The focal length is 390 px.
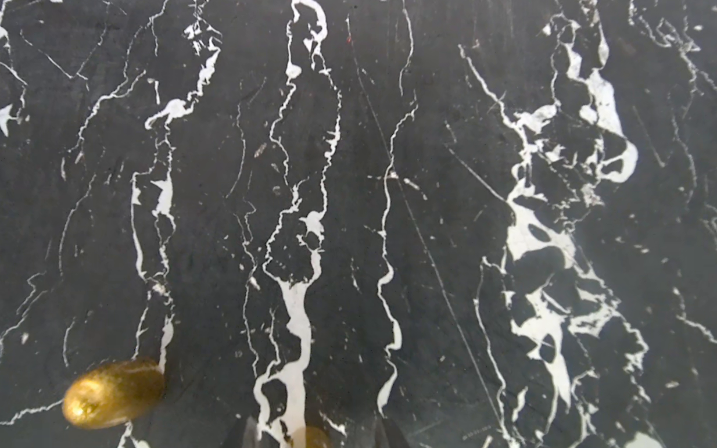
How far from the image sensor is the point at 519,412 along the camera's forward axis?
153 millimetres

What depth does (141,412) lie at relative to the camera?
0.132 m

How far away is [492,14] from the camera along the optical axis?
0.633 ft

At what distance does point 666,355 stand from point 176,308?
7.51 inches

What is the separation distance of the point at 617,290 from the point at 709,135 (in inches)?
3.19

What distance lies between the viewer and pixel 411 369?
152 mm

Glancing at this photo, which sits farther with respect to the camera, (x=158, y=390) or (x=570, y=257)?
(x=570, y=257)

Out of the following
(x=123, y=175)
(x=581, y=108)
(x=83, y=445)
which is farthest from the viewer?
(x=581, y=108)

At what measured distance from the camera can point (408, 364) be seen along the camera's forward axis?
6.01 inches

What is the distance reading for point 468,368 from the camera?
155 millimetres

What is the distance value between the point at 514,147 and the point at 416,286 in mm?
73

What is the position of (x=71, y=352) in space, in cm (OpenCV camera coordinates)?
(-11.3, 4.7, 14.2)

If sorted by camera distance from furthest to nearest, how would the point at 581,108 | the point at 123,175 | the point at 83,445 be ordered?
the point at 581,108, the point at 123,175, the point at 83,445

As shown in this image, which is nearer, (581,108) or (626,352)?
(626,352)

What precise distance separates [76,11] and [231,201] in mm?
122

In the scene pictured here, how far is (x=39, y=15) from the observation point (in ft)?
0.570

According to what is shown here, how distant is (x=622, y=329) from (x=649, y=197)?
0.054m

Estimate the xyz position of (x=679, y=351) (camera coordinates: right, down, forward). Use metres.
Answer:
(0.121, 0.046, 0.163)

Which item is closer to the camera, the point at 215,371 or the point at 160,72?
the point at 215,371

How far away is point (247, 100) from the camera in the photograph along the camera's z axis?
173 millimetres

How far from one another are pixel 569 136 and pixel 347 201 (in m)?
0.102

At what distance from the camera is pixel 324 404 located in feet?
0.481

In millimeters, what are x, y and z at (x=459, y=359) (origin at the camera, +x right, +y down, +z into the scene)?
(38, 49, 155)
